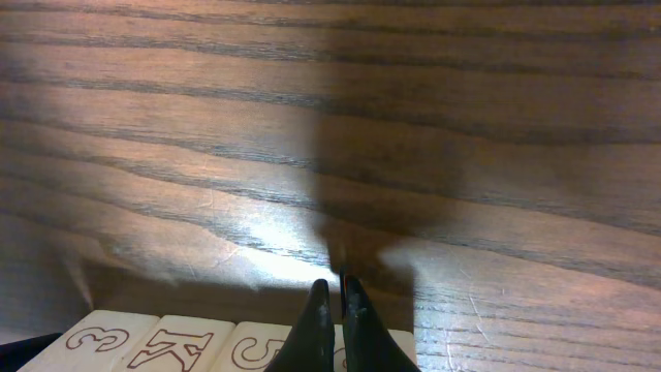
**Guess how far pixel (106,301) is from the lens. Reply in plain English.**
Around 5.0 inches.

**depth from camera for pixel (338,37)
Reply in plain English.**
The camera is 3.4 inches from pixel (338,37).

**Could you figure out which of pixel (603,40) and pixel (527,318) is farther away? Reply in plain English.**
Pixel (527,318) is farther.

